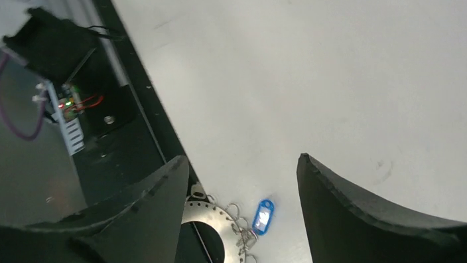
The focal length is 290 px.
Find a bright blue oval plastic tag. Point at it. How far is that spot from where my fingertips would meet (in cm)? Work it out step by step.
Where the fingertips would meet: at (242, 159), depth ≈ 14.9 cm
Bright blue oval plastic tag: at (264, 216), depth ≈ 38.7 cm
Ahead = object depth - fingertip depth = 38.7 - 14.9 = 23.8 cm
Right of the fingertips ≈ 2.8 cm
Down from the fingertips ≈ 10.7 cm
Total distance = √(ahead² + right² + down²) = √(23.8² + 2.8² + 10.7²) = 26.2 cm
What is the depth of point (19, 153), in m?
0.459
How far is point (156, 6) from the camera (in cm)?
52.0
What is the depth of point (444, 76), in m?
0.424
